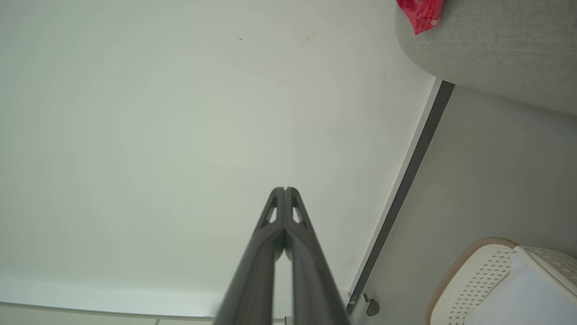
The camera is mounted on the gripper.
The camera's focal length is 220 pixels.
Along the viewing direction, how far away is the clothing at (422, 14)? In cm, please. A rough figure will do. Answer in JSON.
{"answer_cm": 22}
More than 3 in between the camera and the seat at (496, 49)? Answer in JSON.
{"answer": true}
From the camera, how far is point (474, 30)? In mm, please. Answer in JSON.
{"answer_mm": 193}
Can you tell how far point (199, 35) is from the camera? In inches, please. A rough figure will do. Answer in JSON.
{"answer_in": 20}
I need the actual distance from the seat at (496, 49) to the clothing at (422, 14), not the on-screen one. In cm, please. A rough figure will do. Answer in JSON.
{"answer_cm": 8}
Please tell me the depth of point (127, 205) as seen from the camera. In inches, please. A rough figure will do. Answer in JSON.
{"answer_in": 30}
